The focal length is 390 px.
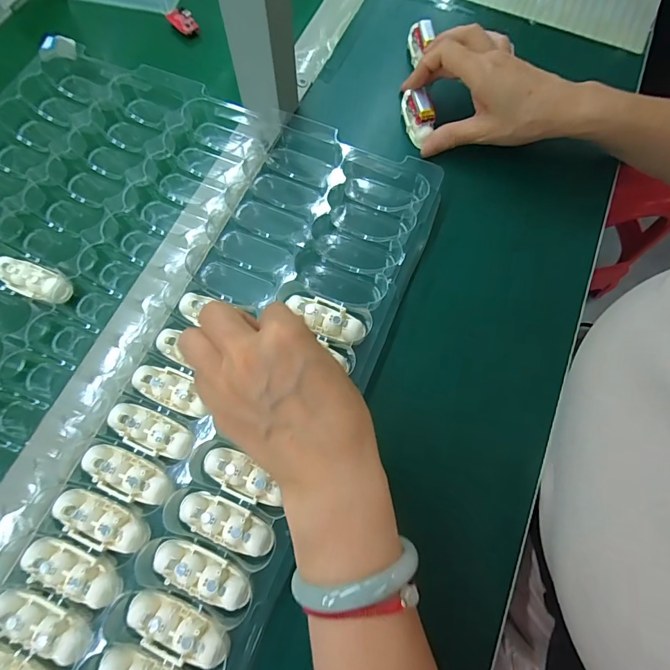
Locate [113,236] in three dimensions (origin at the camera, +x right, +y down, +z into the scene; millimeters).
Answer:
(-179, -80, 316)

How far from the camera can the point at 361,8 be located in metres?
0.43

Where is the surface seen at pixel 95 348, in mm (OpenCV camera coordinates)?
(-182, 10, 297)

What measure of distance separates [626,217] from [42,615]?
1.06 m

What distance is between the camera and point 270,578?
0.759 ft

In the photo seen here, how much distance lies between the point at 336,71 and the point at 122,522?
1.434 ft

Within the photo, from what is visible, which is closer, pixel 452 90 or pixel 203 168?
pixel 452 90

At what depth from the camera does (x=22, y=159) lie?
364 mm

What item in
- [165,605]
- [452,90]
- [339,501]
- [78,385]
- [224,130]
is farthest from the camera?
[224,130]

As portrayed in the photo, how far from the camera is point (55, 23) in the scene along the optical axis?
0.46 metres

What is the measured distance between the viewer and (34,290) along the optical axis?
0.30 meters

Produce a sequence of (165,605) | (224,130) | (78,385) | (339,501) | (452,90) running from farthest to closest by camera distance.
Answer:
(224,130), (452,90), (78,385), (165,605), (339,501)

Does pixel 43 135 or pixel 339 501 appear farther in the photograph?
pixel 43 135

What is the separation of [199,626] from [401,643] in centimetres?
13.4

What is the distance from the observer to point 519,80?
305mm

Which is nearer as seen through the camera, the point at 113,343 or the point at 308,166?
the point at 113,343

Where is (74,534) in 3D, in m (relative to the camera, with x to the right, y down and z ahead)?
(-0.165, 0.127, 0.249)

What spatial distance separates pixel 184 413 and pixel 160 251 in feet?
0.45

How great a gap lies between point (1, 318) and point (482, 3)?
56.8 cm

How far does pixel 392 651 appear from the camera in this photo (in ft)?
0.53

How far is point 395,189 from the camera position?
1.122 feet

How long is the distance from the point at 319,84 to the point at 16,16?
0.36 meters

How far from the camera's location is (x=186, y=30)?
41.2cm
